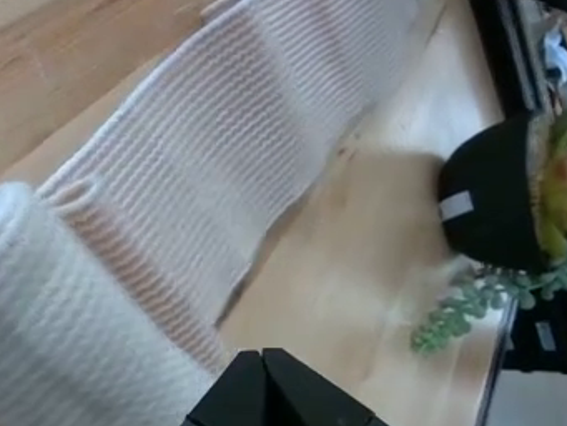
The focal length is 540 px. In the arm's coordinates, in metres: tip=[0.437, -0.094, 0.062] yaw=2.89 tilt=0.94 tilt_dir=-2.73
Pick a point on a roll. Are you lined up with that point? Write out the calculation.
Roll: at (45, 350)
Spot straight below the gripper: (135, 374)
Error right in the image ≈ -0.025 m
Error up in the image ≈ 0.005 m
Image right, in the arm's axes = (cos(yaw), sin(yaw)) = (cos(2.89), sin(2.89)) = (-0.969, 0.249)
Image up, in the arm's axes = (-sin(yaw), cos(yaw)) = (-0.249, -0.969)
Move = error right · image right + error up · image up = -0.025 · (-0.969, 0.249) + 0.005 · (-0.249, -0.969) = (0.023, -0.011) m
Target = tip + move = (0.437, -0.094) + (0.023, -0.011) = (0.460, -0.105) m
Length of the move = √(0.023² + (-0.011)²) = 0.025 m
Lined up (within 0.02 m)? 0.025 ≥ 0.02, so no
